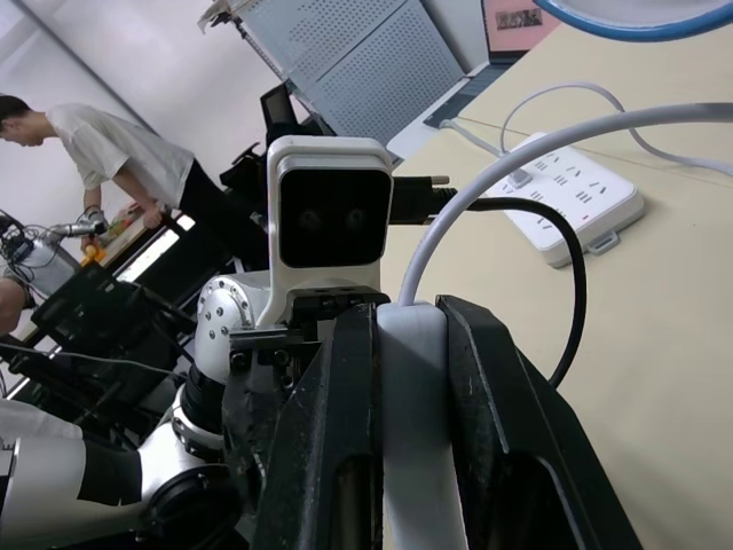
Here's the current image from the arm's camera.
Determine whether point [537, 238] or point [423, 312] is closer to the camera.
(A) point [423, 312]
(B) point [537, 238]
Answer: (A)
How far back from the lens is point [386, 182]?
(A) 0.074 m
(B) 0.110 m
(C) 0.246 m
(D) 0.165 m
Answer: (D)
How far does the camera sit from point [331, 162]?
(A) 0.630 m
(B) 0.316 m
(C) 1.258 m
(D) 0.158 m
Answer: (D)
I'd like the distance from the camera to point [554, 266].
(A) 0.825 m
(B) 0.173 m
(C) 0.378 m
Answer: (C)
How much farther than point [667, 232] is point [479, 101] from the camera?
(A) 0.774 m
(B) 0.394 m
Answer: (B)
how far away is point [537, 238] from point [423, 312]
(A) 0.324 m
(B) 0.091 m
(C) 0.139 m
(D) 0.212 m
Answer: (A)
